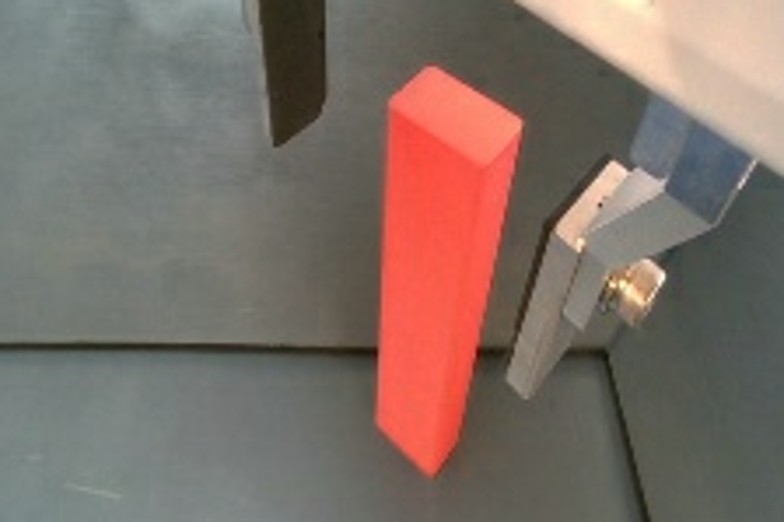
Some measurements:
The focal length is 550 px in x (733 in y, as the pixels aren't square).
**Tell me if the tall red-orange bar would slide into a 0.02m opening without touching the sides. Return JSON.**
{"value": false}

